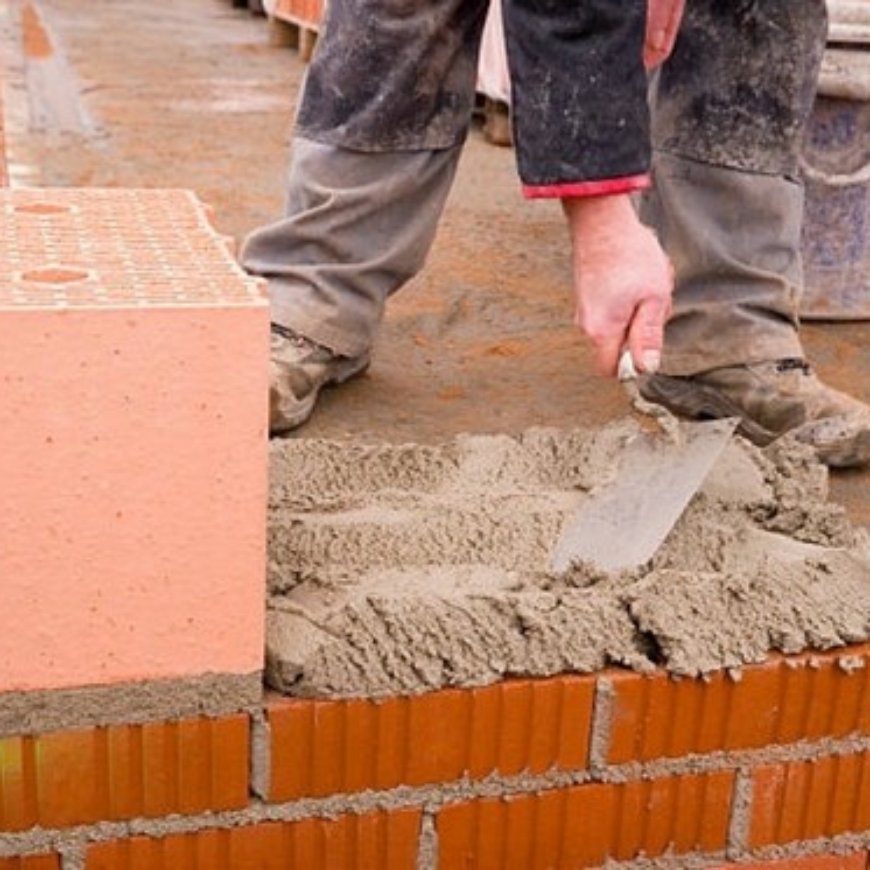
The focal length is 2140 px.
### Estimate depth: the metal trowel at [642, 495].
A) 0.3 meters B) 1.5 meters C) 3.2 meters D) 0.7 meters
B

### Please tell me the depth of the hollow clay brick at [59, 777] as seen from the camera.
A) 2.9 meters B) 1.3 meters C) 0.6 meters
B

### Any idea how far the building block at [52, 441] is from the work boot at [780, 409]?
A) 0.4 meters B) 0.1 meters C) 0.2 meters D) 0.7 meters
D

